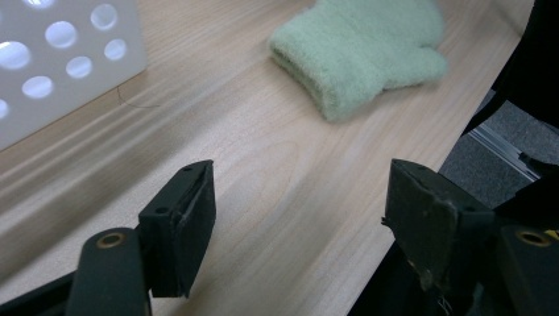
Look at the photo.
[INFO] the spot at pixel (514, 29) vs the spot at pixel (517, 167) nearer camera: spot at pixel (514, 29)
[INFO] far object the spot at pixel (447, 291) vs the spot at pixel (205, 115): spot at pixel (205, 115)
[INFO] nearest to cam (the spot at pixel (547, 158)|the spot at pixel (236, 70)): spot at pixel (236, 70)
[INFO] the spot at pixel (73, 213) → the spot at pixel (547, 158) length (inches): 62.4
[INFO] Euclidean the spot at pixel (205, 115)–the spot at pixel (514, 29) (inches): 10.1
[INFO] the spot at pixel (73, 213) depth (inches): 4.1
